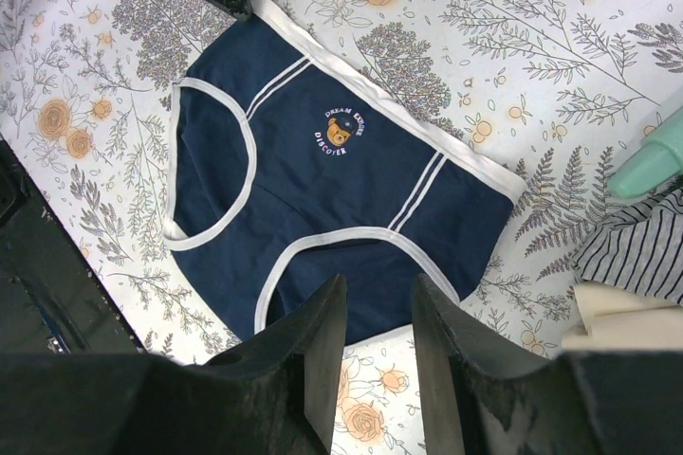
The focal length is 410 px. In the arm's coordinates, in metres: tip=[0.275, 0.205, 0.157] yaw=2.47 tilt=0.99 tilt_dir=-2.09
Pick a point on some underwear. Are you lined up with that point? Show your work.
Underwear: at (324, 187)
Spot straight below the gripper: (429, 278)
Gap right in the image ≈ -0.078 m
Gap up in the image ≈ 0.069 m
Image right, in the arm's axes = (cos(yaw), sin(yaw)) = (cos(2.47), sin(2.47)) = (-0.783, 0.622)
Image up, in the arm's axes = (-sin(yaw), cos(yaw)) = (-0.622, -0.783)
Move = gap right × image right + gap up × image up = -0.078 × (-0.783, 0.622) + 0.069 × (-0.622, -0.783) = (0.018, -0.103) m
Target = tip + move = (0.275, 0.205) + (0.018, -0.103) = (0.293, 0.102) m
Distance to move = √(0.018² + (-0.103)²) = 0.105 m
Lined up (within 0.02 m)? 0.105 ≥ 0.02, so no
